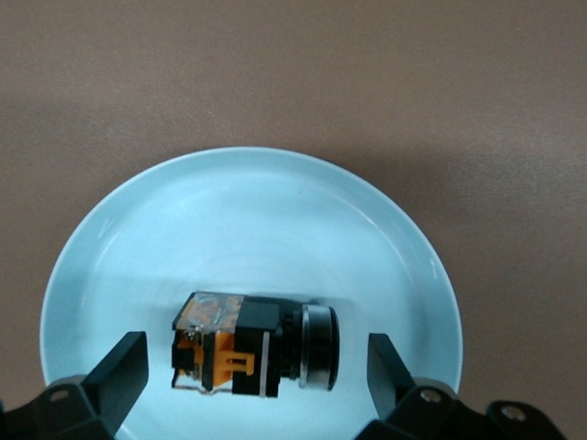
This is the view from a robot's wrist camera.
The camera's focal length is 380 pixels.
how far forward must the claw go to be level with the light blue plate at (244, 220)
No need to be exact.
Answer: Around 1 centimeter
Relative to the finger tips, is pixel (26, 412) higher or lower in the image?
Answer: Lower
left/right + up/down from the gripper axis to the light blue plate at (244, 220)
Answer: Left 6 mm and up 58 mm
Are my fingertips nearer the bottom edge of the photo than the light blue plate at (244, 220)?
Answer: Yes
